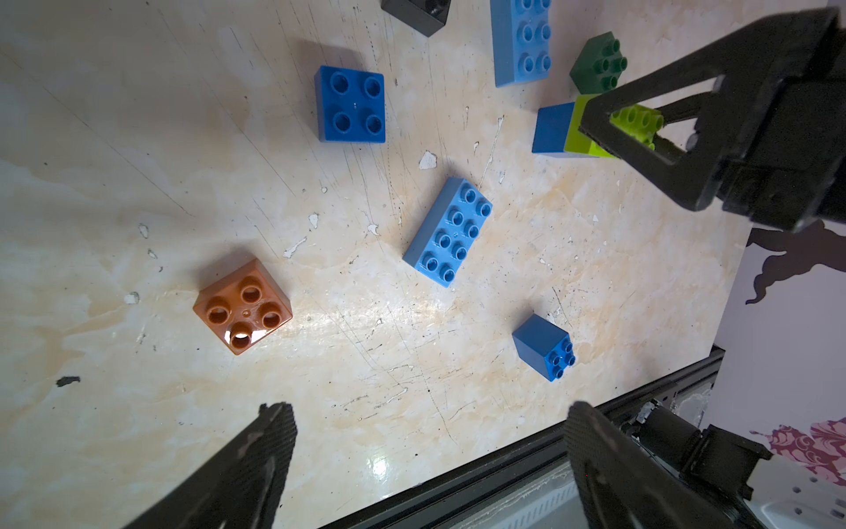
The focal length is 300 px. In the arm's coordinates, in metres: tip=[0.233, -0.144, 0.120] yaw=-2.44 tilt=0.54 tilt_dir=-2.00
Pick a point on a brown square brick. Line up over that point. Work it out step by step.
Brown square brick: pixel (243, 305)
Where the gripper would land: (344, 298)
Error right in the picture ≈ -0.053 m
Error up in the picture ≈ 0.015 m, ignoring height (the point only appears below the landing spot because of the viewpoint)
Picture right, in the arm's axes = (cos(yaw), sin(yaw)) = (cos(-2.44), sin(-2.44)) = (-0.764, -0.645)
Picture up, in the arm's axes = (-sin(yaw), cos(yaw)) = (0.645, -0.764)
Move = error right · picture right + error up · picture up = -0.053 · (-0.764, -0.645) + 0.015 · (0.645, -0.764) = (0.050, 0.023) m
Goal = tip + move = (0.233, -0.144) + (0.050, 0.023) = (0.283, -0.121) m
Length of the move = √(0.050² + 0.023²) = 0.055 m
Lined up already (within 0.02 m)? 0.055 ≥ 0.02, so no
